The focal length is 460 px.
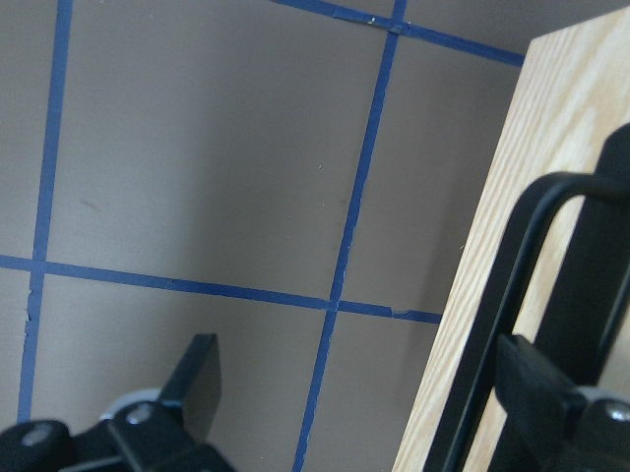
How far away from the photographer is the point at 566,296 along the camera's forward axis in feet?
0.532

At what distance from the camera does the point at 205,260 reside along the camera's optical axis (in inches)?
14.94

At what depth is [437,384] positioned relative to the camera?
0.295 metres

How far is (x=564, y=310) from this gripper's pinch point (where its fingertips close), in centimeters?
7.4

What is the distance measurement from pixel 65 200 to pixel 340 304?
0.236m

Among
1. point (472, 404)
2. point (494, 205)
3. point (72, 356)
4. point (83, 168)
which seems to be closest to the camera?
point (472, 404)

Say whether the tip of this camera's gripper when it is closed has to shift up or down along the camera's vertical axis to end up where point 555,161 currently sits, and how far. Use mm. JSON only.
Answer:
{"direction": "up", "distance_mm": 76}

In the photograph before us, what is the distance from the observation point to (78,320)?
0.373 meters

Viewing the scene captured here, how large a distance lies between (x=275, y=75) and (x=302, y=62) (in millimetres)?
24

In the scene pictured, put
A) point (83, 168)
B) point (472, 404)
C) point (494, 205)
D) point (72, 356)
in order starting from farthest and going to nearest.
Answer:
point (72, 356) > point (83, 168) > point (494, 205) > point (472, 404)

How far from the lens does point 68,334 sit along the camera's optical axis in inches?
14.73

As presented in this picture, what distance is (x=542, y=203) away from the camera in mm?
144

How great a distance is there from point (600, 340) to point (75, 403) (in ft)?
1.301

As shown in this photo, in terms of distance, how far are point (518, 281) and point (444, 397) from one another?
0.159 meters

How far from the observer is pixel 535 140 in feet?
0.829

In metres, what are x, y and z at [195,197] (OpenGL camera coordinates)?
(-0.102, 0.030, -0.368)

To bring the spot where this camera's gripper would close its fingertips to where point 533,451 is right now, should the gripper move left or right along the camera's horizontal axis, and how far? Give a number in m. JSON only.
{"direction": "right", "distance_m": 0.042}

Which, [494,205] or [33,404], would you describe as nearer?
[494,205]

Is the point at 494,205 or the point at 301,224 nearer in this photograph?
the point at 494,205

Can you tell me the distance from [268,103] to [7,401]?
1.065 feet

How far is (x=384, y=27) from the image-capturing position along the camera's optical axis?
365 mm

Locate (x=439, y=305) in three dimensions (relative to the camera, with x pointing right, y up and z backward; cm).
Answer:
(10.6, -6.5, -42.1)

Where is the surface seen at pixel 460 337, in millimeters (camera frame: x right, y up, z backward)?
(83, -62, -277)

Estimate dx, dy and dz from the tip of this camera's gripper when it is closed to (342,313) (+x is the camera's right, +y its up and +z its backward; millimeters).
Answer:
(5, -31, -249)

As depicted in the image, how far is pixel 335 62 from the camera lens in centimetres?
36.4

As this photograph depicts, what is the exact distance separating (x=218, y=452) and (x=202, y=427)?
0.050 m

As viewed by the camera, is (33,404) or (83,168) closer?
(83,168)
